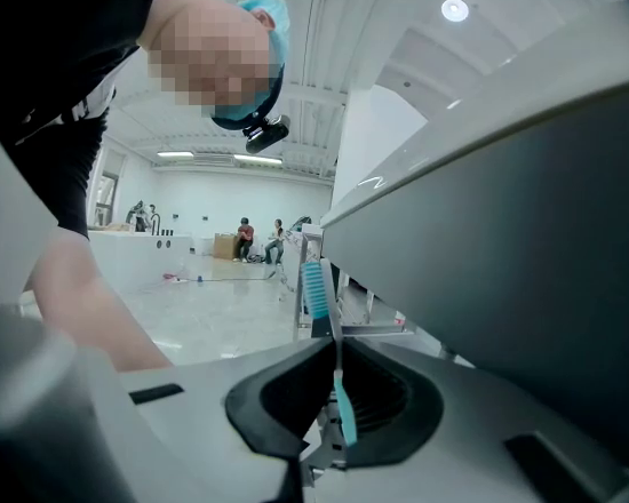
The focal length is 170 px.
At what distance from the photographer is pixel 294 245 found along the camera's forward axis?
1.921 metres

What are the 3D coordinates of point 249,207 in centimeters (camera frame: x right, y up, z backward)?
(-190.9, 128.5, -495.3)

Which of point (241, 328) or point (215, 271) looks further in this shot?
point (215, 271)

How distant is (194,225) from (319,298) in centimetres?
610.5

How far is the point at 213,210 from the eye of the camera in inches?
192.72

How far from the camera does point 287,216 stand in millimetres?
5037

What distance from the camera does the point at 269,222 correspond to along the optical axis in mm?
5026

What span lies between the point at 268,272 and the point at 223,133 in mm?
3324

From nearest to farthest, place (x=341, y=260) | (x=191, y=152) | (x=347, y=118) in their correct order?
(x=341, y=260)
(x=347, y=118)
(x=191, y=152)

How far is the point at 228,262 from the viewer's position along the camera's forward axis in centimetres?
396.5

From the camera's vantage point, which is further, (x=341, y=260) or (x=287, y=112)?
(x=287, y=112)

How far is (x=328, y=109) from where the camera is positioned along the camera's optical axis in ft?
7.966

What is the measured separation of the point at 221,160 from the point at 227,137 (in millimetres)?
1076

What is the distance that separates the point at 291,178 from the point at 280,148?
1.249 m

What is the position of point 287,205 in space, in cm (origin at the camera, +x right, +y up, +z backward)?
(-79.9, 135.2, -500.9)

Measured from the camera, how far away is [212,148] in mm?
3977

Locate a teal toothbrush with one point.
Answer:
(340, 396)

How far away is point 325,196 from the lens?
505.1 cm
